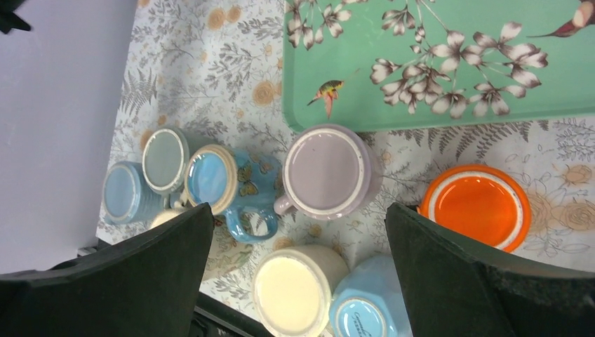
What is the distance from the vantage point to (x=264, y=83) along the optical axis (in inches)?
18.41

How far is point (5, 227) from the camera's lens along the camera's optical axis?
0.562m

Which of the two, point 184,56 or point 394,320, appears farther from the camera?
point 184,56

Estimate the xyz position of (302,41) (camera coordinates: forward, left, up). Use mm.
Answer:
(437, -3, 189)

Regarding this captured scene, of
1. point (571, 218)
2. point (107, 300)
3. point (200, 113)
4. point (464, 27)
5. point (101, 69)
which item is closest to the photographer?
point (107, 300)

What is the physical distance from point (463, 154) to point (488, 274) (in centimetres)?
30.3

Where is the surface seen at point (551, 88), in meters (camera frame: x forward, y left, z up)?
(0.298, -0.249, 0.083)

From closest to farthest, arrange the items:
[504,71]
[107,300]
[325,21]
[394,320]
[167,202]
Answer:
[107,300], [394,320], [504,71], [325,21], [167,202]

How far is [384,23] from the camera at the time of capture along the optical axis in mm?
382

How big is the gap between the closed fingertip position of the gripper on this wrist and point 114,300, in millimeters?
90

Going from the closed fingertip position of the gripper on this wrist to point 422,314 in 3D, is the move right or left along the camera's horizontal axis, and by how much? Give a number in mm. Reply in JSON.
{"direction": "right", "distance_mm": 44}

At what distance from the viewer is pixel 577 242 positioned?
11.19 inches

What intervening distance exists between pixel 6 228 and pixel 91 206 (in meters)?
0.147

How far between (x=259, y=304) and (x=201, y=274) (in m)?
0.240

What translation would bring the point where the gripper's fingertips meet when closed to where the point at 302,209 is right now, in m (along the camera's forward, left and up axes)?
(0.180, -0.003, -0.022)

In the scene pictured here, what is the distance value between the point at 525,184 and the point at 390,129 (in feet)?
0.485

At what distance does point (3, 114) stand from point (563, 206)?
82.9cm

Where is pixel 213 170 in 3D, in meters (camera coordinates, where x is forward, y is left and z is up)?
(0.352, 0.101, 0.001)

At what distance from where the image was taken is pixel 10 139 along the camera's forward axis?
1.790 ft

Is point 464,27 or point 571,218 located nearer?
point 571,218

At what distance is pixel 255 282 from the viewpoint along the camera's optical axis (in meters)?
0.350

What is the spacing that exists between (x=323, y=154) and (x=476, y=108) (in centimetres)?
17.4

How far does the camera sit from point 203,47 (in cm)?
53.6

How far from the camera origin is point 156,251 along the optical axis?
9.1 centimetres

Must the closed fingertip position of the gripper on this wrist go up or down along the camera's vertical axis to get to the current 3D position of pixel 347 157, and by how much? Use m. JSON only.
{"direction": "up", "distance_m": 0.033}

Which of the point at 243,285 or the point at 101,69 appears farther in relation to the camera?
the point at 101,69

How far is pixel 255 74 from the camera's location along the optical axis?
47.8 cm
